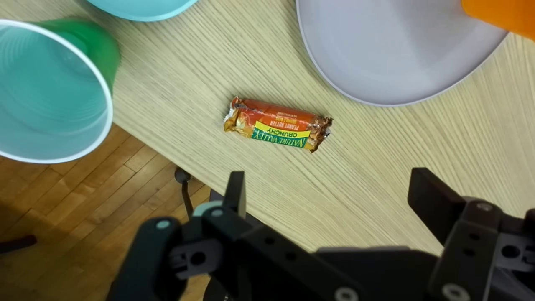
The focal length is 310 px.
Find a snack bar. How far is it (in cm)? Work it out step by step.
Position in the image: (278, 123)
Edge pixels: (228, 113), (327, 136)
Span in pixels = √((327 - 228)² + (136 - 113)²) = 102 px
Physical span ≈ 11.8 cm
Distance = focal length × physical span / span in pixels = 310 × 11.8 / 102 = 35.9 cm
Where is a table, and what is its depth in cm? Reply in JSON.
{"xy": [188, 63], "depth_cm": 31.1}
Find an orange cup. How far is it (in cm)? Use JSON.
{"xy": [503, 14], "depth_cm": 28.1}
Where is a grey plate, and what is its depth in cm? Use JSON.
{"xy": [397, 50], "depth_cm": 34.1}
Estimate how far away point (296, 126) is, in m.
0.344
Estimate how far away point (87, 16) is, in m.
0.273
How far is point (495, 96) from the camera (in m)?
0.406
